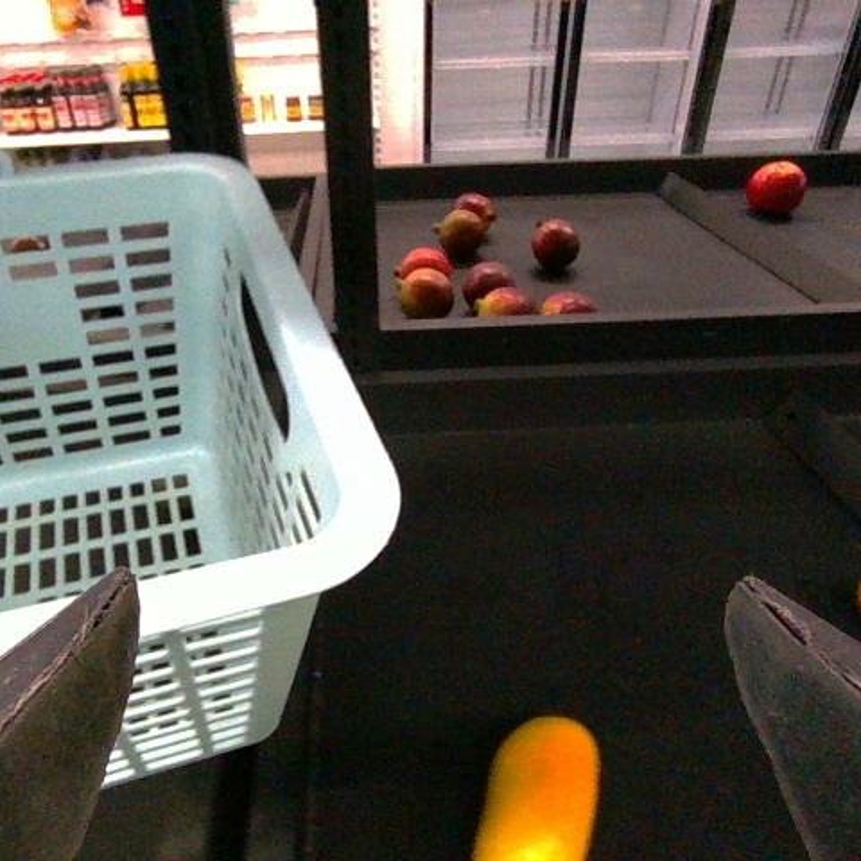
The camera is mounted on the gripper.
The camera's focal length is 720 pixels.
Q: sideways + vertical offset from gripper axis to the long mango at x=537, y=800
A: Right 8 centimetres and down 30 centimetres.
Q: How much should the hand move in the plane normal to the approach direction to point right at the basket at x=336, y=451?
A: Left 2 centimetres and down 5 centimetres.
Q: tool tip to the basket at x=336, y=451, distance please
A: About 13 centimetres.
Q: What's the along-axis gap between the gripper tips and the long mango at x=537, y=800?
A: About 16 centimetres.
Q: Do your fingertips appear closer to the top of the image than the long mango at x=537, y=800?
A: Yes.
